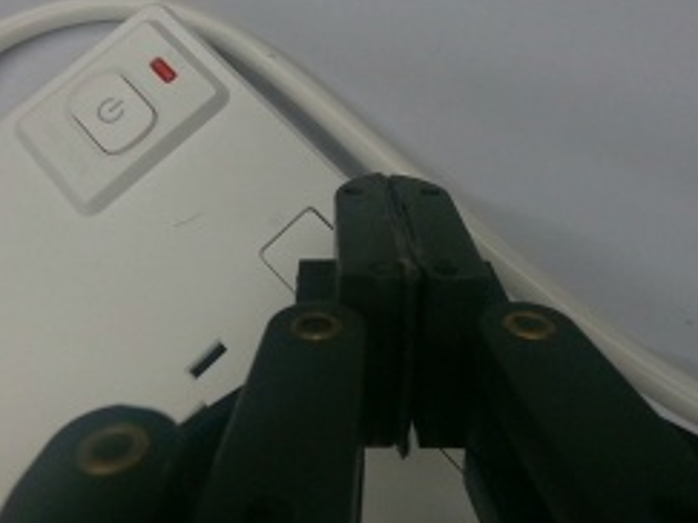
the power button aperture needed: 13 mm.
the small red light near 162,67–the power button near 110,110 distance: 14 mm.
